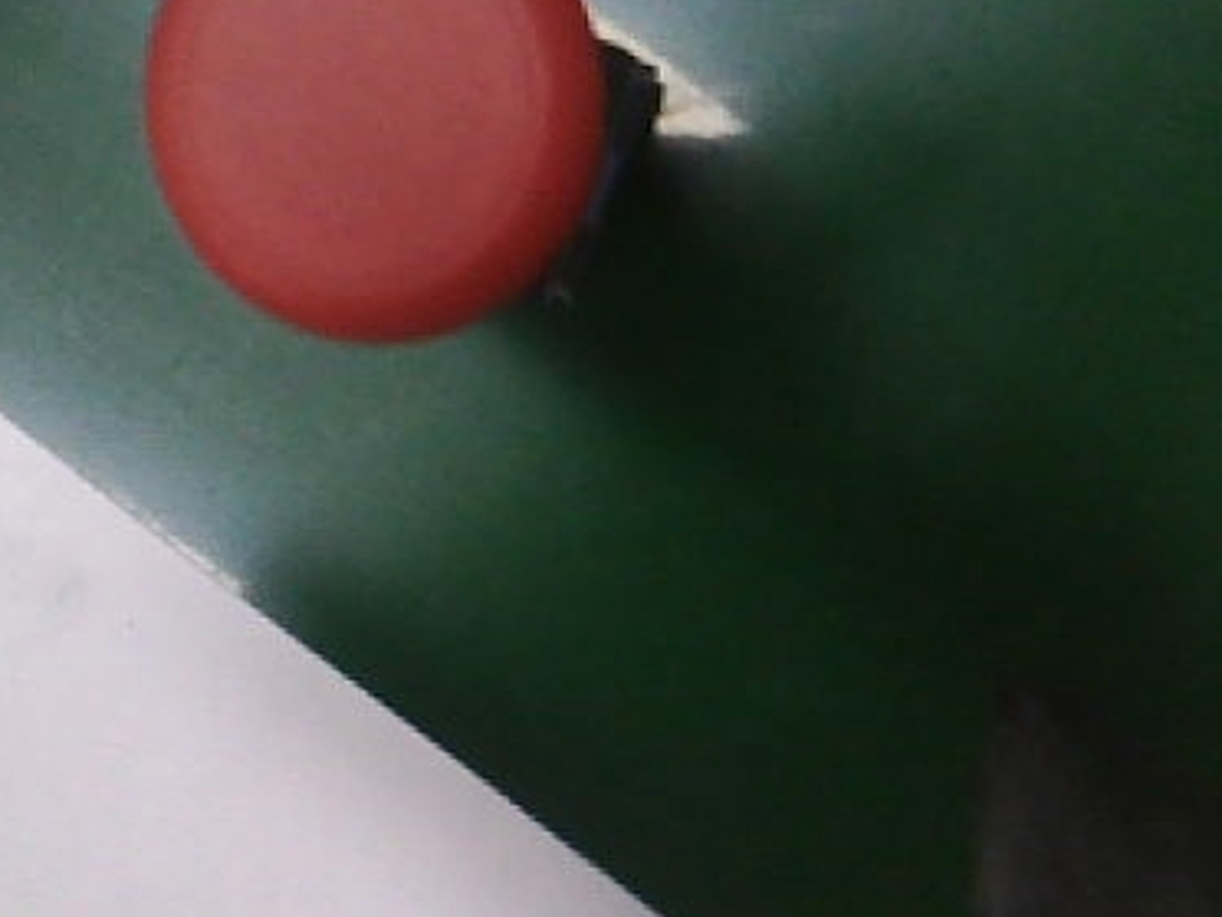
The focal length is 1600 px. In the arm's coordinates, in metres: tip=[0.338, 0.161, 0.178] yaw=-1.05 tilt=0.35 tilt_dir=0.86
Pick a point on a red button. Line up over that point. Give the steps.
Red button: at (372, 41)
Spot straight below the gripper: (551, 623)
Gap right in the image ≈ -0.002 m
Gap up in the image ≈ 0.053 m
Image right, in the arm's axes = (cos(yaw), sin(yaw)) = (cos(-1.05), sin(-1.05)) = (0.498, -0.867)
Image up, in the arm's axes = (-sin(yaw), cos(yaw)) = (0.867, 0.498)
Move = gap right × image right + gap up × image up = -0.002 × (0.498, -0.867) + 0.053 × (0.867, 0.498) = (0.045, 0.028) m
Target = tip + move = (0.338, 0.161) + (0.045, 0.028) = (0.383, 0.189) m
Distance to move = √(0.045² + 0.028²) = 0.053 m
Lined up to begin with (within 0.02 m)? 0.053 ≥ 0.02, so no
